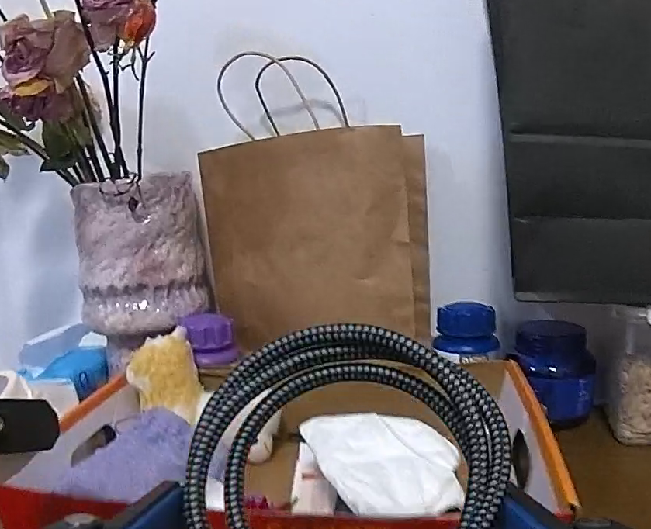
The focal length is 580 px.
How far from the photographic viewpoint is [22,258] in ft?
2.305

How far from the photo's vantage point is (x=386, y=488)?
10.78 inches

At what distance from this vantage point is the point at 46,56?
1.338 feet

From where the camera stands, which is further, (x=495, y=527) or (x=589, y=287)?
(x=589, y=287)

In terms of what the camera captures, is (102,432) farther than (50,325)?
No

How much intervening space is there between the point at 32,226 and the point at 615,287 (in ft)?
2.201

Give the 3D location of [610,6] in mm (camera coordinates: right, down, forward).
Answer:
(214, -208, 374)

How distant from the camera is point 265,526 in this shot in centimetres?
24.8

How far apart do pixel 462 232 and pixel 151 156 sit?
344mm

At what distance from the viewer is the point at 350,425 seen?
0.333m

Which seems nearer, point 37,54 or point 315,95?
point 37,54

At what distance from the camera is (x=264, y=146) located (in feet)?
1.676

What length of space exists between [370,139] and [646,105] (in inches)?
8.95

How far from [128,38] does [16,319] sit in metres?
0.518

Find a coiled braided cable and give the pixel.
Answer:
(213,471)

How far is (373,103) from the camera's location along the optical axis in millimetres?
543

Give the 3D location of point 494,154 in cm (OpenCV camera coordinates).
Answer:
(15.6, -10.6, 51.7)

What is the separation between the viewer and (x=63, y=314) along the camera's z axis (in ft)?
2.281
